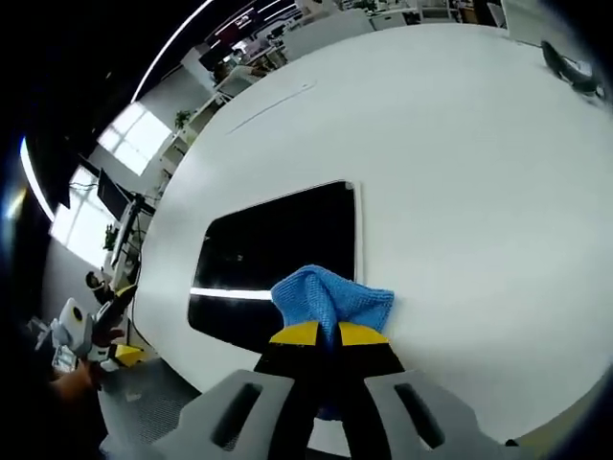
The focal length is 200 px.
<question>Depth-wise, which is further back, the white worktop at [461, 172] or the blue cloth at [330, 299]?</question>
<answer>white worktop</answer>
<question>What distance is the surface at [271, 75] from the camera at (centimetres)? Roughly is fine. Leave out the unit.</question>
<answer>76</answer>
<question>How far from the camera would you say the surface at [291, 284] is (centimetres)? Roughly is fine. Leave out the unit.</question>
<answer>13</answer>
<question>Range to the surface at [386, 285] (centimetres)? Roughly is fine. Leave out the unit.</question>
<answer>13</answer>
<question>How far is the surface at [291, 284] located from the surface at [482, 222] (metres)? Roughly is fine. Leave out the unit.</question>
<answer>0.15</answer>
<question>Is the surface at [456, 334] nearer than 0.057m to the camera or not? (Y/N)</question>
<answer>N</answer>
